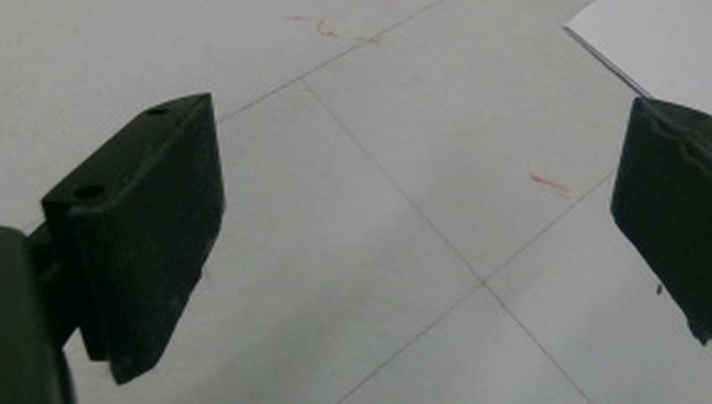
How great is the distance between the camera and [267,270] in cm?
15.5

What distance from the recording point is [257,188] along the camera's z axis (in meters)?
0.167

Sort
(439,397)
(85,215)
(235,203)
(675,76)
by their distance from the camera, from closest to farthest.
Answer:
(85,215)
(439,397)
(235,203)
(675,76)

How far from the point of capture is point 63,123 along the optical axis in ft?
0.573

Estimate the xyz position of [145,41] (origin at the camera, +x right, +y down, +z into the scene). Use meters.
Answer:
(-0.074, -0.057, 0.191)

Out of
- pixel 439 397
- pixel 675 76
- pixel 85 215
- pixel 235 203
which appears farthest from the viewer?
pixel 675 76

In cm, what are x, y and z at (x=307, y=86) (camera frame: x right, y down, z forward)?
(-1.6, -4.0, 18.5)

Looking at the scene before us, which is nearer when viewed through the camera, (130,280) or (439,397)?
(130,280)

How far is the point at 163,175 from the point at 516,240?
4.42 inches

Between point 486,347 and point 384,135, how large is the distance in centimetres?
7.3

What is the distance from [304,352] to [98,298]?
78 mm

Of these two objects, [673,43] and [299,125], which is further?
[673,43]

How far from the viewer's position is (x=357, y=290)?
15.4 cm

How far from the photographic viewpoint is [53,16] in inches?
7.67

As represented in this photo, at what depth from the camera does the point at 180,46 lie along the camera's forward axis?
7.51 inches

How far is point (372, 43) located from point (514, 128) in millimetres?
60

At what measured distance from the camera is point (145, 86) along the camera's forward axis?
18.2 cm

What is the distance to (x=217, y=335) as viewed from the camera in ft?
0.481

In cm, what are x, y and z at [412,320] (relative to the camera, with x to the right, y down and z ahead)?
(1.6, 3.3, 15.0)

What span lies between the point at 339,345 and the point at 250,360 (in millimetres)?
24

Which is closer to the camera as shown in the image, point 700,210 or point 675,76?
point 700,210

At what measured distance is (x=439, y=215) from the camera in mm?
165

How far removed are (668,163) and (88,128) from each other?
0.163m
